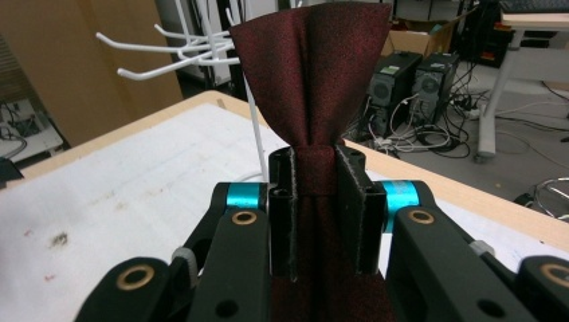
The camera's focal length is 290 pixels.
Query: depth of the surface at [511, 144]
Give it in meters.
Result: about 1.496 m
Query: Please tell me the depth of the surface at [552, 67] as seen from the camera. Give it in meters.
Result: about 1.335 m
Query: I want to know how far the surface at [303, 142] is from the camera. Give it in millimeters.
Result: about 97 mm
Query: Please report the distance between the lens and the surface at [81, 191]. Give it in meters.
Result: about 0.420 m
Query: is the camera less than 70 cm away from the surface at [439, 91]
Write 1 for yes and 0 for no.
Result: 0
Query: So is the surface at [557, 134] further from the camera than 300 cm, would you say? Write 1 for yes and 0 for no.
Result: 0
